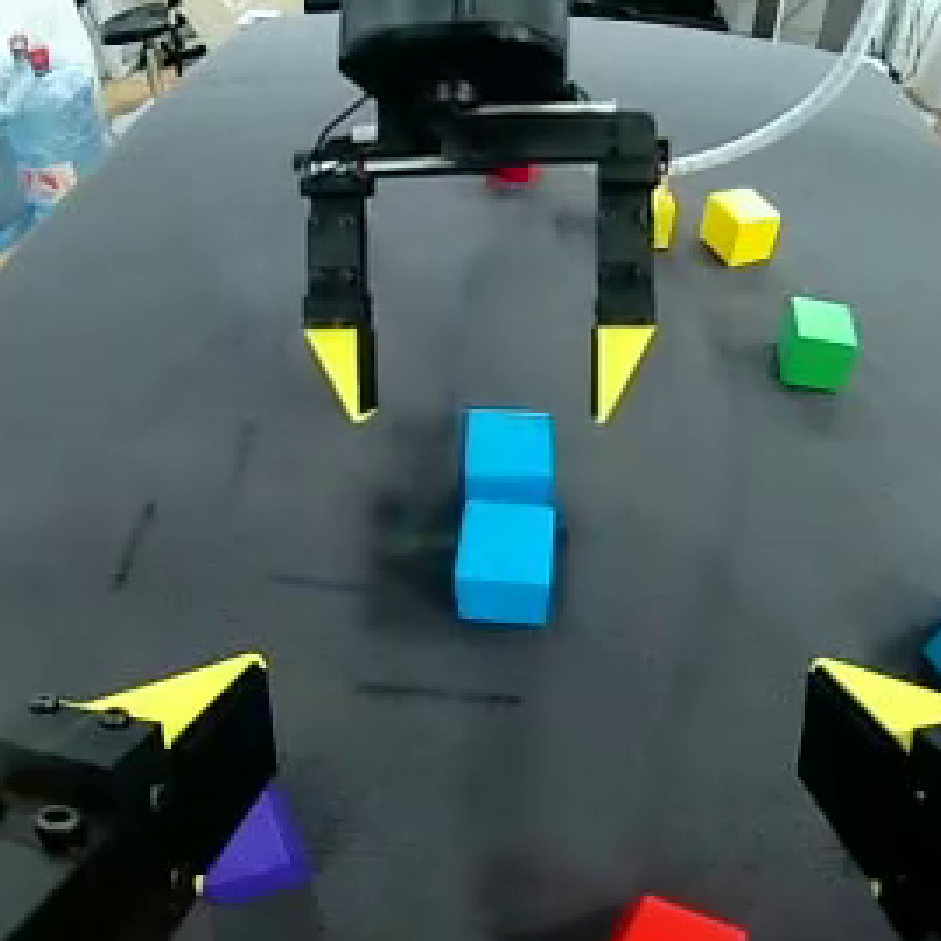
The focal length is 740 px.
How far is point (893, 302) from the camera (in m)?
0.385
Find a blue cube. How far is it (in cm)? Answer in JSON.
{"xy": [505, 561], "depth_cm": 22.9}
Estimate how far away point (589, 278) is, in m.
0.379
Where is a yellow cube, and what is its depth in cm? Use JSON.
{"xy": [736, 218], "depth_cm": 37.6}
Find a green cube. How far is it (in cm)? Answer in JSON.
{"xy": [823, 334], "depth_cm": 31.4}
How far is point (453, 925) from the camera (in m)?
0.173
